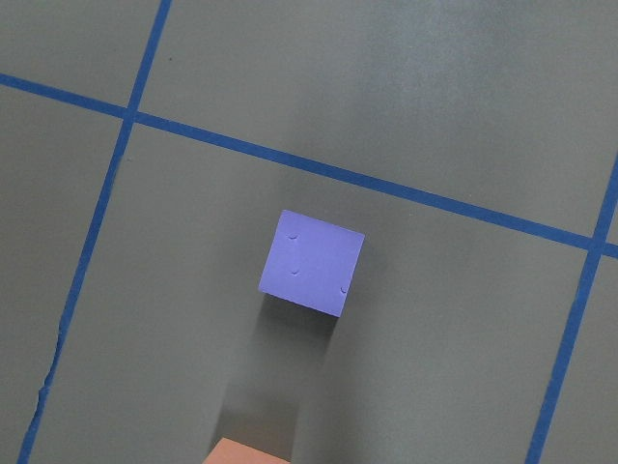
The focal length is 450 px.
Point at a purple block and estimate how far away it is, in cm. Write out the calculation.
Location: (310, 266)
Opposite edges: (270, 250), (351, 275)
Apparent size = √((351 - 270)² + (275 - 250)²) = 85 px
Physical size ≈ 6.0 cm
Depth = focal length × physical size / apparent size = 450 × 6.0 / 85 = 31.8 cm
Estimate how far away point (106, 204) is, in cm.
39.9
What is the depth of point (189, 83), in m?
0.395
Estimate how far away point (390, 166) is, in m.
0.371
